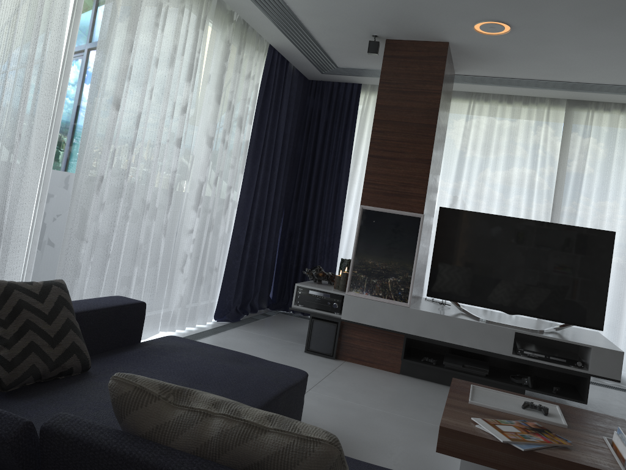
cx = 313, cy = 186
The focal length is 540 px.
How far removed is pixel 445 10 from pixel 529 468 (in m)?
2.75

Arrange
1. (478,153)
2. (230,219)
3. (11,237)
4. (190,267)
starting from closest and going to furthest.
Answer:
(11,237) → (190,267) → (230,219) → (478,153)

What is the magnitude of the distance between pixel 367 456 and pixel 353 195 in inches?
140

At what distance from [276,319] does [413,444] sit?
2.77m

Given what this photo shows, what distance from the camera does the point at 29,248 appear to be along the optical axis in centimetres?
289

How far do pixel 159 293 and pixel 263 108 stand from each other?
2024mm

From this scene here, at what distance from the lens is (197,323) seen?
4517 mm

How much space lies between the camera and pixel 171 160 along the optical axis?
12.4 feet

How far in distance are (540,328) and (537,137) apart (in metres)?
2.03

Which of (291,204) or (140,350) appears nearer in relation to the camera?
(140,350)

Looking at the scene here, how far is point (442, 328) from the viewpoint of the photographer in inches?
154

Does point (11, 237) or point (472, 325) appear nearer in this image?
point (11, 237)

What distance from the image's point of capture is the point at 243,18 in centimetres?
437

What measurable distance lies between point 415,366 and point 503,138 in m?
2.60

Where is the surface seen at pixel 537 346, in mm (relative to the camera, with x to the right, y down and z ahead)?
(1629, 1161, 3926)

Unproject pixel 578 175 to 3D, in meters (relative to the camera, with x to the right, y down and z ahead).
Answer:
(2.50, -0.10, 5.09)

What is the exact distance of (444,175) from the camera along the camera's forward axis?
18.2 ft

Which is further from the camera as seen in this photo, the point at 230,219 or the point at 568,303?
the point at 230,219

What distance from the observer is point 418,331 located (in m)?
3.96

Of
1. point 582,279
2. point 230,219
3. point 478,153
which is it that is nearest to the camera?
point 582,279

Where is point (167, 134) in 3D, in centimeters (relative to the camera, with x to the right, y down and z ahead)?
(-100, -36, 371)

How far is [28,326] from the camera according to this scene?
1.86m

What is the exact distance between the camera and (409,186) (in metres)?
4.15
